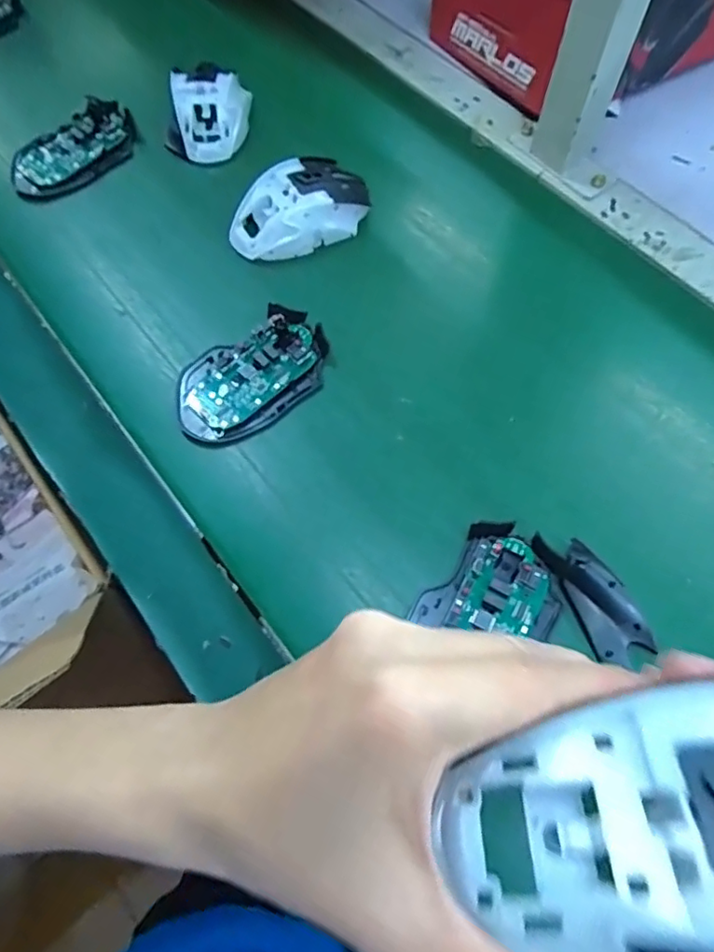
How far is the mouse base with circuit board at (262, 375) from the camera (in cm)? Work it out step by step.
Edges: (182, 432), (322, 327)
Physical span ≈ 12.1 cm
Apparent span = sqrt((322 - 182)^2 + (432 - 327)^2) = 175 px
Focal length ≈ 570 px
Distance from the camera = focal length * physical span / apparent span = 570 * 12.1 / 175 = 39.4 cm
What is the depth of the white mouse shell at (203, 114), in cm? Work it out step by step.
Edges: (208, 62), (208, 166)
Physical span ≈ 9.0 cm
Apparent span = 166 - 62 = 104 px
Distance from the camera = focal length * physical span / apparent span = 570 * 9.0 / 104 = 49.3 cm
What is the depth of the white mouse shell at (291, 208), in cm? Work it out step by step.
Edges: (228, 240), (365, 184)
Physical span ≈ 11.7 cm
Apparent span = sqrt((365 - 228)^2 + (240 - 184)^2) = 148 px
Distance from the camera = focal length * physical span / apparent span = 570 * 11.7 / 148 = 45.1 cm
